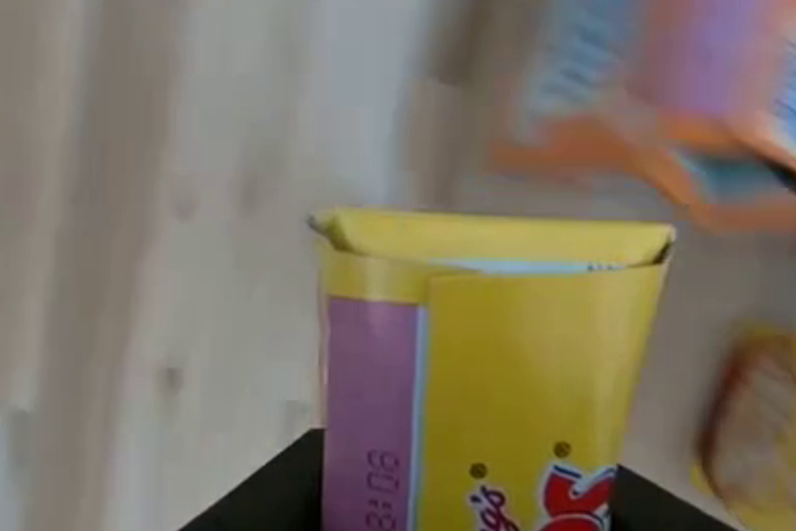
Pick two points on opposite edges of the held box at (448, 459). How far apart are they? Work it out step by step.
Real size ≈ 3.2 cm
Endpoints: (325, 459), (617, 459)
Apparent size = 617 − 325 = 292 px
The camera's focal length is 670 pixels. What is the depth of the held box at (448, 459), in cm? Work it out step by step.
Depth = focal length × real size / apparent size = 670 × 3.2 / 292 = 7.3 cm
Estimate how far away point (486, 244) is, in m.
0.068
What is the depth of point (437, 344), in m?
0.068
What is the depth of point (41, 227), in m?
0.270
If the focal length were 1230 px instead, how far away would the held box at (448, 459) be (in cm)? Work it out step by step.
Depth = focal length × real size / apparent size = 1230 × 3.2 / 292 = 13.5 cm
